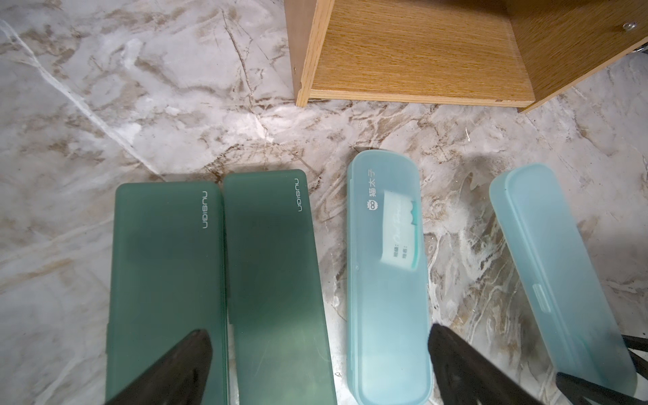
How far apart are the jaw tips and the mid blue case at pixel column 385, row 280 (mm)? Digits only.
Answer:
122
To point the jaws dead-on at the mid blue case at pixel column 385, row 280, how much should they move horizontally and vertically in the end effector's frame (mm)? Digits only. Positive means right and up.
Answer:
58, -55
